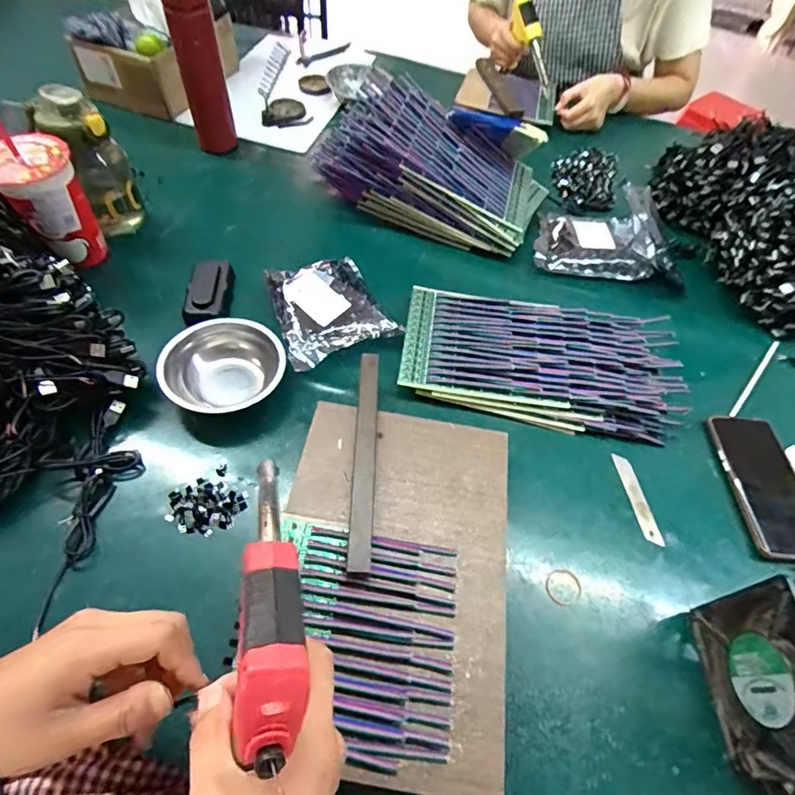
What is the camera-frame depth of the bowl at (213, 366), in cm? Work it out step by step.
Edges: (155, 366), (286, 366)
Actual size across the line of sight ≈ 14.3 cm
Size in pixels = 286 - 155 = 131 px
Focal length ≈ 470 px
Depth = focal length × actual size / size in pixels = 470 × 14.3 / 131 = 51.3 cm
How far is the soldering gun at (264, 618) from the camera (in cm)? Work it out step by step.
Edges: (277, 469), (260, 777)
Actual size across the line of sight ≈ 16.7 cm
Size in pixels = √((277 - 260)² + (777 - 469)²) = 308 px
Depth = focal length × actual size / size in pixels = 470 × 16.7 / 308 = 25.5 cm
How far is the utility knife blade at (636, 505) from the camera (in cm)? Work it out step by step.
Edges: (618, 455), (657, 545)
Actual size across the line of sight ≈ 10.4 cm
Size in pixels = √((657 - 618)² + (545 - 455)²) = 98 px
Depth = focal length × actual size / size in pixels = 470 × 10.4 / 98 = 49.9 cm
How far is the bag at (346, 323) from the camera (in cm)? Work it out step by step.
Edges: (288, 360), (402, 327)
Actual size across the line of sight ≈ 14.8 cm
Size in pixels = √((402 - 288)² + (360 - 327)²) = 119 px
Depth = focal length × actual size / size in pixels = 470 × 14.8 / 119 = 58.5 cm
